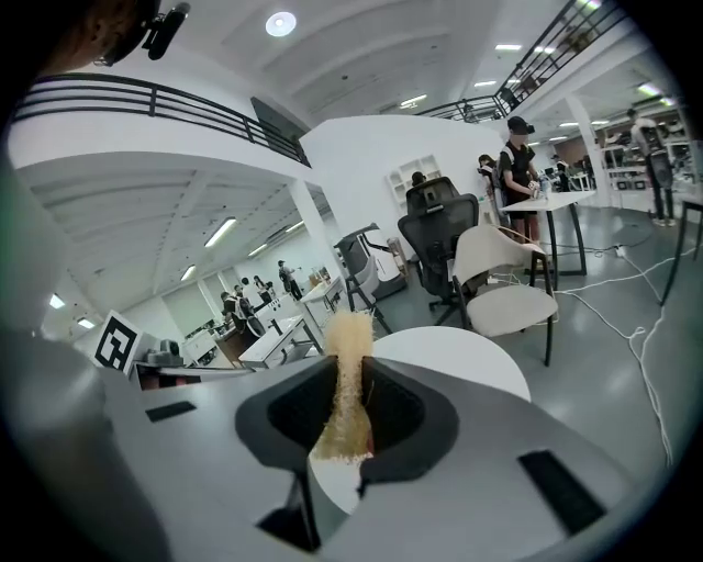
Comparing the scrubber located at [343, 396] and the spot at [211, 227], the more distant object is the spot at [211, 227].
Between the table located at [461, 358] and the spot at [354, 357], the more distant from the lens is the table located at [461, 358].
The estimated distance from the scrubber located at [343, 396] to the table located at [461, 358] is thirty-eight centimetres.
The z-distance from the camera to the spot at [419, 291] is two hundred fourteen centimetres.
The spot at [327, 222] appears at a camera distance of five hundred ten centimetres.
